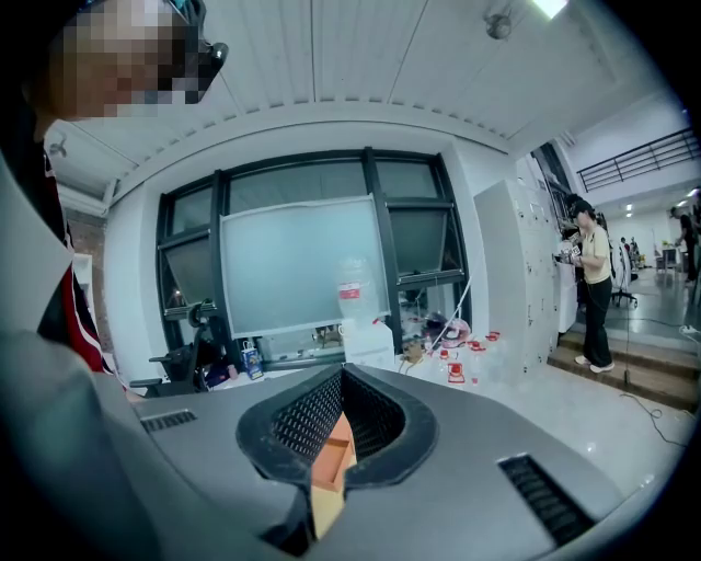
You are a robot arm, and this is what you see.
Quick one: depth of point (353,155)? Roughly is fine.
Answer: 153 centimeters
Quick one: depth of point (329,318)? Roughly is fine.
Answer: 155 centimeters
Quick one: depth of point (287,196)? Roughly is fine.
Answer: 156 centimeters
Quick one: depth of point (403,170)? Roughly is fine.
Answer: 172 centimeters
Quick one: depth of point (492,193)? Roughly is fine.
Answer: 110 centimeters
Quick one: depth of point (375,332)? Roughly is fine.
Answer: 97 centimeters
